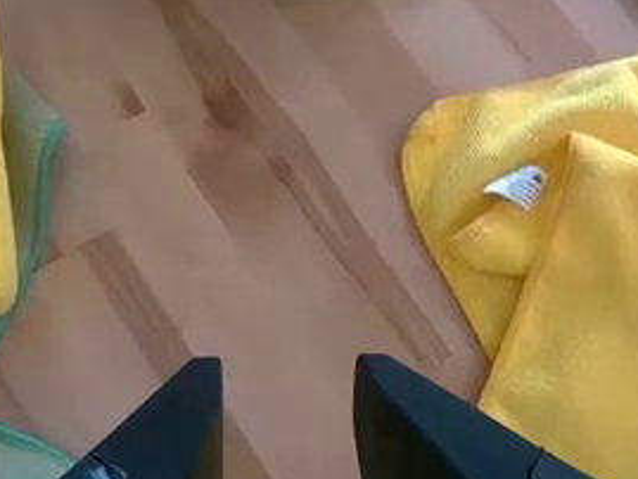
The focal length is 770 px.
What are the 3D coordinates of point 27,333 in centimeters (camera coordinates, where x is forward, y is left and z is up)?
(33.3, 13.1, -4.2)

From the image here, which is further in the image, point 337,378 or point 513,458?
point 337,378

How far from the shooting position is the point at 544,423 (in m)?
0.346

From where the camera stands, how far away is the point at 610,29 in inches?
17.07

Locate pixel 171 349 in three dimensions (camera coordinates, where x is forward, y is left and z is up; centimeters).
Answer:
(34.2, 6.7, -5.0)

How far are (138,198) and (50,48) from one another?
0.091 meters

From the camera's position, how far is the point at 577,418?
34.5 centimetres

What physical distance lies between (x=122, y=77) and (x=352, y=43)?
0.119 meters

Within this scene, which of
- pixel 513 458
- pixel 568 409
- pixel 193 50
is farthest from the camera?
pixel 193 50

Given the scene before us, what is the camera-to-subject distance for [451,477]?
74mm

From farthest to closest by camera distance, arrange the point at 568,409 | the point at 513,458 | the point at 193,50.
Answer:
the point at 193,50 → the point at 568,409 → the point at 513,458

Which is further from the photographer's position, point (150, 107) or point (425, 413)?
point (150, 107)

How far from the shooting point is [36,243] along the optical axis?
344 mm

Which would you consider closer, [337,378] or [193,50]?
[337,378]

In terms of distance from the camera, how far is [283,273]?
362mm

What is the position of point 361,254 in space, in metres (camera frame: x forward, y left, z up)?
(0.371, -0.019, -0.008)

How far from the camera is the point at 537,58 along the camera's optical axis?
0.421 metres

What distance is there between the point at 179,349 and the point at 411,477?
0.270 metres

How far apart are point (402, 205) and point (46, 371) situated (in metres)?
0.185

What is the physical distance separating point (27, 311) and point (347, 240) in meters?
0.152

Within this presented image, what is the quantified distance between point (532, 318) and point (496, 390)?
0.036m

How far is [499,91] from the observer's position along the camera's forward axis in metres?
0.402

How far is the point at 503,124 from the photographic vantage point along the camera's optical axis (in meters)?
0.385
